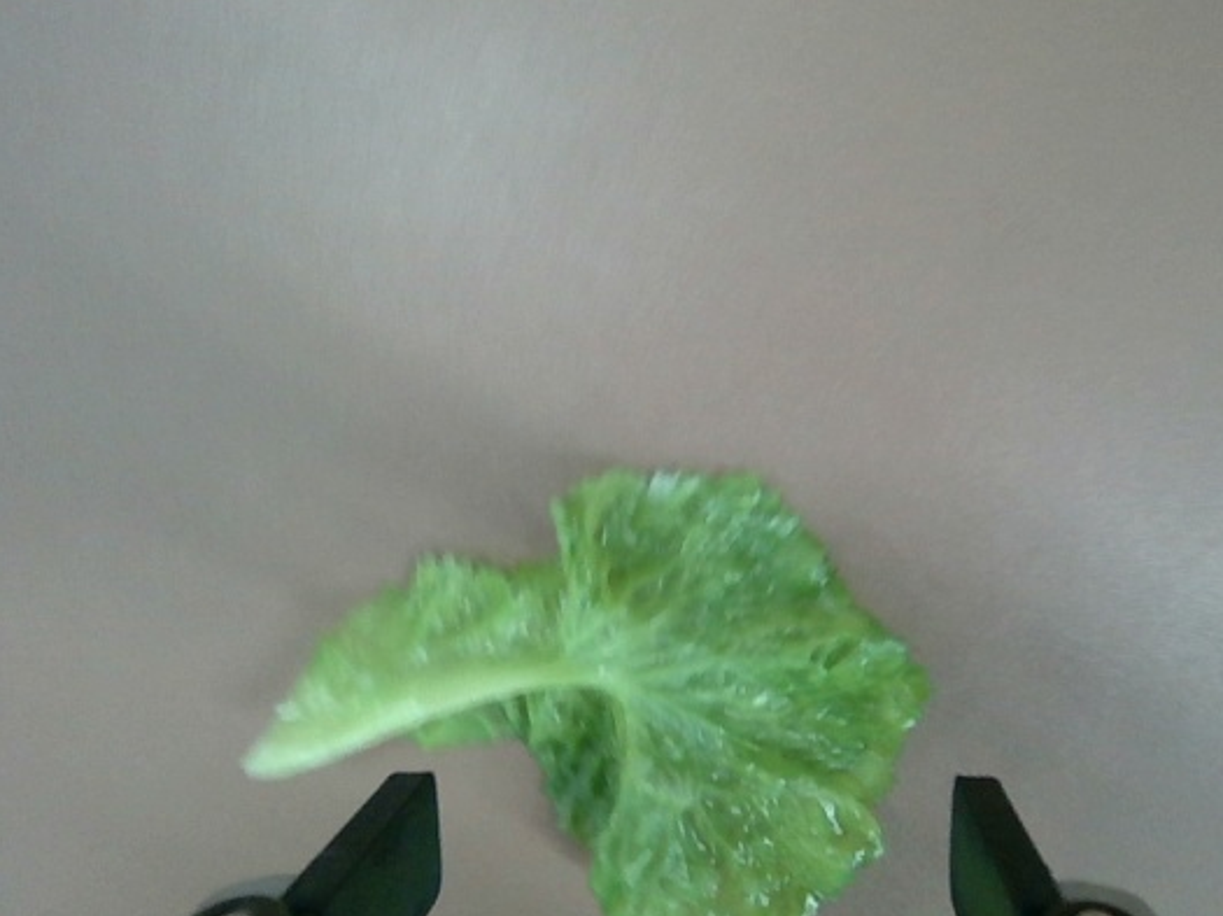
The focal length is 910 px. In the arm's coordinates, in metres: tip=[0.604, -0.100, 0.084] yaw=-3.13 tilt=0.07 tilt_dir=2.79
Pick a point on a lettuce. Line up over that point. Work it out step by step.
Lettuce: pixel (676, 700)
Going straight down, the gripper lands at: (694, 689)
Offset right in the image ≈ -0.004 m
Offset up in the image ≈ -0.003 m
Image right, in the arm's axes = (cos(yaw), sin(yaw)) = (cos(-3.13), sin(-3.13)) = (-1.000, -0.012)
Image up, in the arm's axes = (-sin(yaw), cos(yaw)) = (0.012, -1.000)
Move = offset right × image right + offset up × image up = -0.004 × (-1.000, -0.012) + (-0.003) × (0.012, -1.000) = (0.004, 0.003) m
New position = tip + move = (0.604, -0.100) + (0.004, 0.003) = (0.608, -0.097) m
Length of the move = √(0.004² + 0.003²) = 0.005 m
Lined up already (within 0.02 m)? 0.005 < 0.02, so yes
